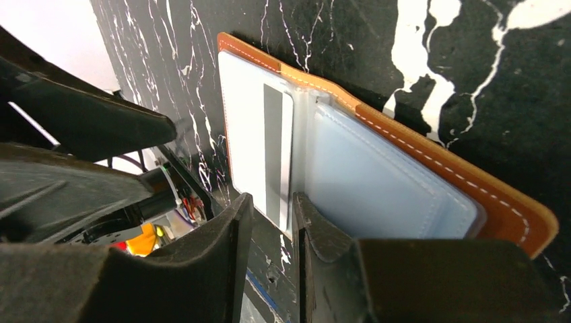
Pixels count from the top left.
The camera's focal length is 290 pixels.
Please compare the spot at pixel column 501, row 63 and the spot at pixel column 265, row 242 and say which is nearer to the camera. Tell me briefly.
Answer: The spot at pixel column 501, row 63 sits closer.
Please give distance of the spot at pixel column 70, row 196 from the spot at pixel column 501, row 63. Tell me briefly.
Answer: Roughly 0.172 meters in a straight line.
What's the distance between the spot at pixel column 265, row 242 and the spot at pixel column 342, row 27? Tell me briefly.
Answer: Just about 0.174 meters.
